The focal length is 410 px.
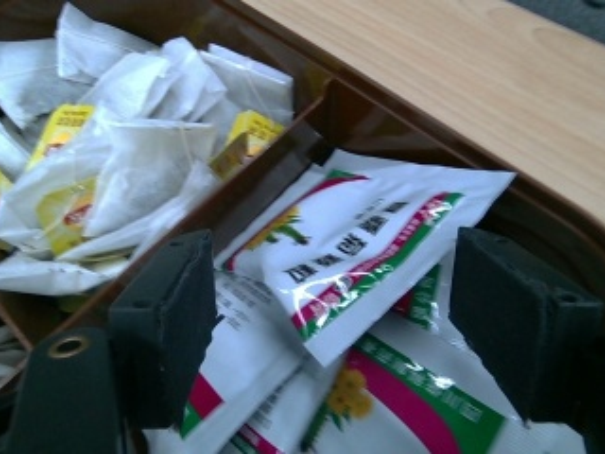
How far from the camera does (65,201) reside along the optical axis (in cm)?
13.4

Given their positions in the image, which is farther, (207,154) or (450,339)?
(207,154)

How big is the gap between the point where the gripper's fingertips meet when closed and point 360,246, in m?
0.008

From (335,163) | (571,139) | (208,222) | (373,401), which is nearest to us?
(373,401)

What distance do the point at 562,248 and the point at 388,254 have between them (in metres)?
0.056

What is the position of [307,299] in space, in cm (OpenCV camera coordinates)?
(0.1, 1.8, 10.4)

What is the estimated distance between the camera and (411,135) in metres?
0.136

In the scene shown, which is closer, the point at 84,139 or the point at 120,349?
the point at 120,349

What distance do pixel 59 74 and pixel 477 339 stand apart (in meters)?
0.180

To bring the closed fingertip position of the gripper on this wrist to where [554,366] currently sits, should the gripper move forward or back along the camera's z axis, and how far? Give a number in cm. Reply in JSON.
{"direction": "back", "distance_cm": 4.6}

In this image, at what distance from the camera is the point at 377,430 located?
0.349 ft

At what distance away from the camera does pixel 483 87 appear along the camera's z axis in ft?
0.714

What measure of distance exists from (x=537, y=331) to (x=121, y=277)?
93 mm

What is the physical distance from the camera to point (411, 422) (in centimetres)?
10.5

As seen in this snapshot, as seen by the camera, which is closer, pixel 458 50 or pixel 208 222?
pixel 208 222

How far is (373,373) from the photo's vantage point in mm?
113

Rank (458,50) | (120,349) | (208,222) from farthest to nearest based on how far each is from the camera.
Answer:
1. (458,50)
2. (208,222)
3. (120,349)

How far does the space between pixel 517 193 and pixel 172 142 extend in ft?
0.373

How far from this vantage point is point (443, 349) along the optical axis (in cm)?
11.1

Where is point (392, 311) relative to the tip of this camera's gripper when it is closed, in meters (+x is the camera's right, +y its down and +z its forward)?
(0.018, 0.018, 0.009)

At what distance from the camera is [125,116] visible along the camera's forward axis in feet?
0.472

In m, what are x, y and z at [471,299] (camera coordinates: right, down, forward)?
(0.036, 0.015, 0.087)

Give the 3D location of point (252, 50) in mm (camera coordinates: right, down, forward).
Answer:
(-20, -70, 163)

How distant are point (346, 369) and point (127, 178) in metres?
0.095

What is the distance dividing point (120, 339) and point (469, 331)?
7.7cm

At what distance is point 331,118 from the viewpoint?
156mm

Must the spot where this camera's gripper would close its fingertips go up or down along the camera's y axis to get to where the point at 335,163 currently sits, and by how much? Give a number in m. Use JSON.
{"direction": "up", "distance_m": 0.032}
